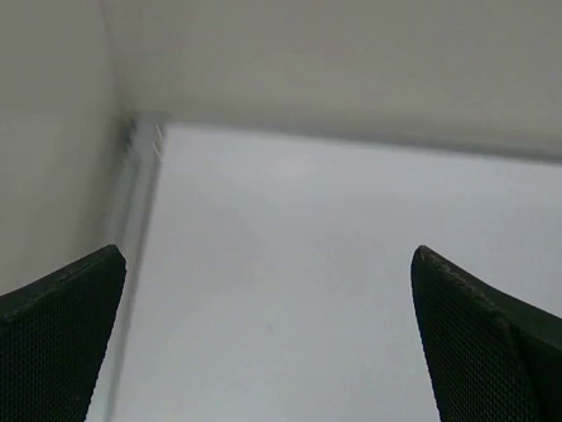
From the camera's viewpoint, is the point at x=172, y=71 closer in than the point at x=80, y=90?
No.
Tell me how far into the scene the point at x=384, y=295 sits, measured from the camera. Answer in m.
Approx. 0.613 m.
For this image, is the camera closer to the point at x=87, y=154 or not, when compared with the point at x=147, y=78?
Yes.
How far away does the point at x=288, y=370 sit from the point where this was shot? Answer in m.
Approx. 0.550 m.
Not the pixel distance, the real one: how far is the point at x=91, y=408 from the point at x=147, y=78? Answer in m.
Approx. 0.406 m.
